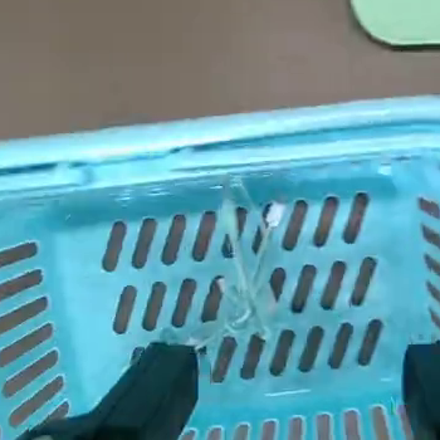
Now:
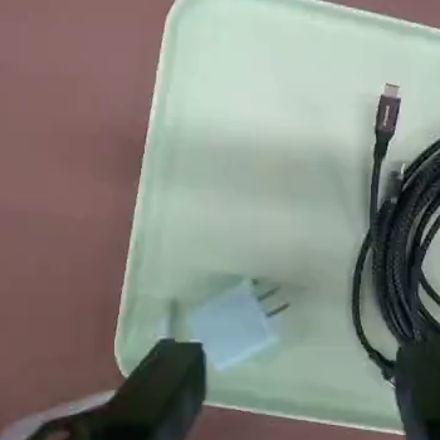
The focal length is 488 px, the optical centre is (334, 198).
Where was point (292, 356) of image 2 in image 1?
out of view
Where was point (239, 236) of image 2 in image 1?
out of view
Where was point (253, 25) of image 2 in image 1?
out of view
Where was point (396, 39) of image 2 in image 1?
out of view
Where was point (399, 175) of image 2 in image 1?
out of view
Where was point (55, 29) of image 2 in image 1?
out of view
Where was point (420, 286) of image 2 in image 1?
out of view
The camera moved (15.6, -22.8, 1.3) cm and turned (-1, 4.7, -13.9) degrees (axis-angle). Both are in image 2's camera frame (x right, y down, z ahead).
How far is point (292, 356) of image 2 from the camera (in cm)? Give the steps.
Same point in image 1: out of view, so can't triangulate
Depth ~ 32.8 cm
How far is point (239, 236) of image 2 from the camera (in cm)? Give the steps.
Same point in image 1: out of view, so can't triangulate
Depth ~ 31.4 cm
